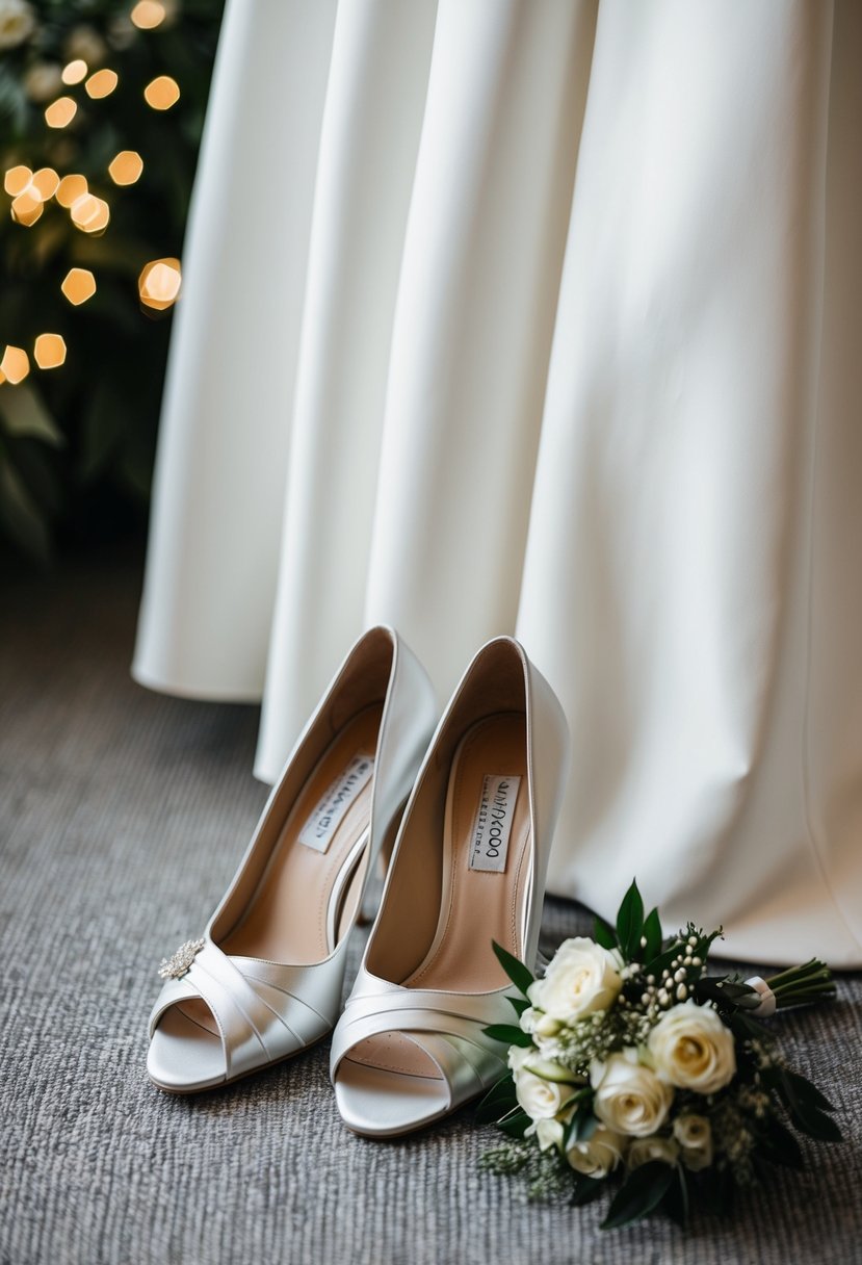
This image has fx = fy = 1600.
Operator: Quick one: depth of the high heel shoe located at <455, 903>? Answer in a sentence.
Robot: The camera is 70.2 cm from the high heel shoe located at <455, 903>.
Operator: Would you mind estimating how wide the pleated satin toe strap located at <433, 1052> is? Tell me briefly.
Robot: Just about 7.5 cm.
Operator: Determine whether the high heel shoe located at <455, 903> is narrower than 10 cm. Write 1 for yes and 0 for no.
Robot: 1
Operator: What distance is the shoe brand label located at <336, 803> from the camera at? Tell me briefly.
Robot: 73.9 cm, roughly.
